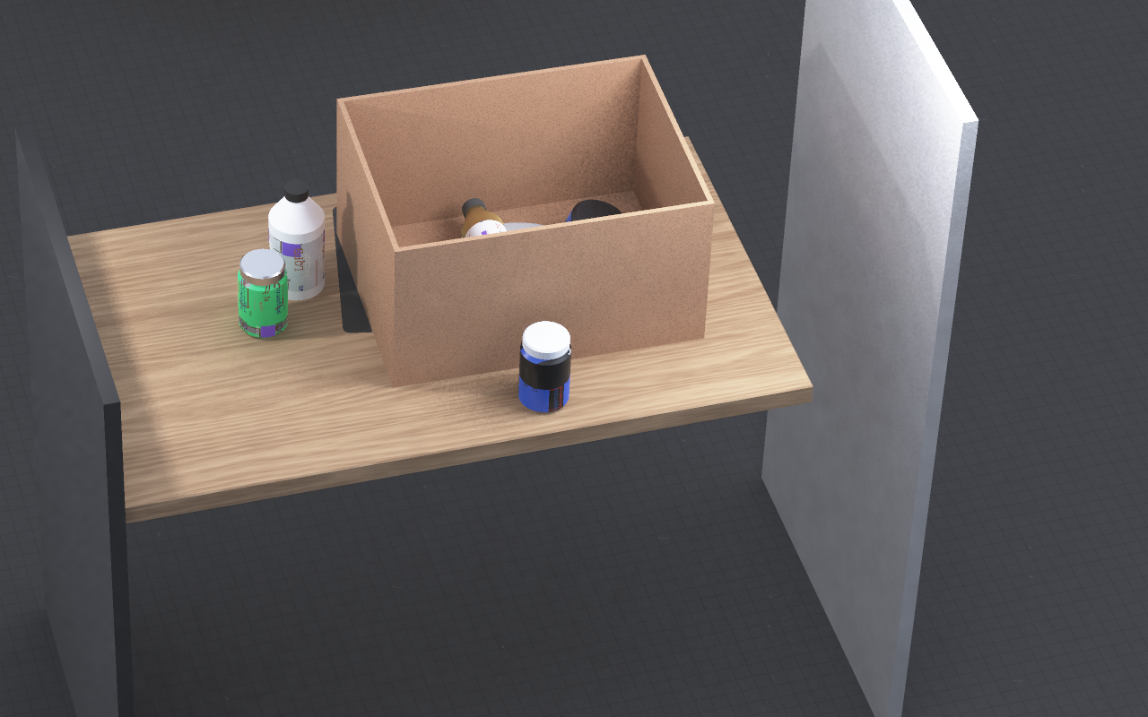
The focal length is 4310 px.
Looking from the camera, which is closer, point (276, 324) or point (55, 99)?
point (276, 324)

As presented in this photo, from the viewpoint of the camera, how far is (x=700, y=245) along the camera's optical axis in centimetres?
527.1

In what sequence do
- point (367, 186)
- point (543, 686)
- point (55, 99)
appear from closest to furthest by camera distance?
point (367, 186)
point (543, 686)
point (55, 99)

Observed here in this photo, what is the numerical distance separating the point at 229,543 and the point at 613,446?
0.583 metres

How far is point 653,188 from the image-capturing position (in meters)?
5.482

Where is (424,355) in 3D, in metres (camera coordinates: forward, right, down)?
(5.268, -0.183, -0.004)

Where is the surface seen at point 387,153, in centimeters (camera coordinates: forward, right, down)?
(542.7, -23.5, -25.8)

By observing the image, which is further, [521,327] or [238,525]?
[238,525]

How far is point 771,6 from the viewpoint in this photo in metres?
6.993

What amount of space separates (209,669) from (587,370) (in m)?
0.835

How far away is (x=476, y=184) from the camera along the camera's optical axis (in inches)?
216.61

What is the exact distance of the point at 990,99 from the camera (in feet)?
22.427

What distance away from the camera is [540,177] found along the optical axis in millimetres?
5523

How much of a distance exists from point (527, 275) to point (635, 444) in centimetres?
101.9

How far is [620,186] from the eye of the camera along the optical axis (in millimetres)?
5572

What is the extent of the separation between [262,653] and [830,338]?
889mm

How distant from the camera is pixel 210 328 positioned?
5358mm
